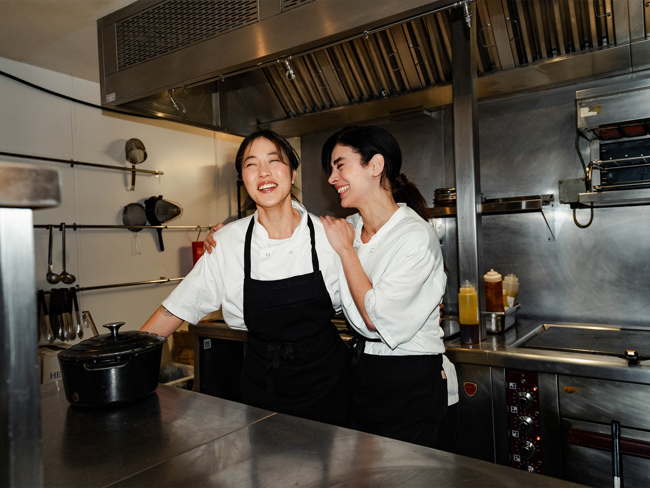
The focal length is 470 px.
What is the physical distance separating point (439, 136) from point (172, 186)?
86.4 inches

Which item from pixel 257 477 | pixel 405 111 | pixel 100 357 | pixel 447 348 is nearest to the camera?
pixel 257 477

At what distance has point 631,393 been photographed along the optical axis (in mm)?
1869

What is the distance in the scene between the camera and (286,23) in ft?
6.45

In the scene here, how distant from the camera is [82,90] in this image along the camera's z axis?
11.2 ft

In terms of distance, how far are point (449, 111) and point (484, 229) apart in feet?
2.78

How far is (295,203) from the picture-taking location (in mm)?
1930

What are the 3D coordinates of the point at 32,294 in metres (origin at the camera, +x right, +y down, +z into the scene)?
(-0.32, 0.06, 0.51)

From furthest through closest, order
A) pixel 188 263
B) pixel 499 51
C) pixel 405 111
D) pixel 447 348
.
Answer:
pixel 188 263
pixel 405 111
pixel 499 51
pixel 447 348

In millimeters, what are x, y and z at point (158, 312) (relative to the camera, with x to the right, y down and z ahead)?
(-613, 250, 1712)

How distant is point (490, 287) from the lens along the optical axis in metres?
2.53

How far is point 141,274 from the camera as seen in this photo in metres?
3.68

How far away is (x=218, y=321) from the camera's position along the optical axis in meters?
3.20

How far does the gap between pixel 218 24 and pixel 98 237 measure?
196 cm

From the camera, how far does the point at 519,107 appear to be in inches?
119

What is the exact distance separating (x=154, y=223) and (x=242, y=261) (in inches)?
88.3

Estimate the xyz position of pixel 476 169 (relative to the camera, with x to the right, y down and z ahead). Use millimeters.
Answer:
(734, -362, 2307)

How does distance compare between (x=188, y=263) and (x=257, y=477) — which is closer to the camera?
(x=257, y=477)

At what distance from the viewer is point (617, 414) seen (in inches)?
74.3

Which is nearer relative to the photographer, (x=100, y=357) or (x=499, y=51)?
(x=100, y=357)

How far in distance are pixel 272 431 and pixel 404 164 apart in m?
2.66

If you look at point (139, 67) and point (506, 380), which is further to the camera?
point (139, 67)

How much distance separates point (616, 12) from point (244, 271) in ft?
7.12
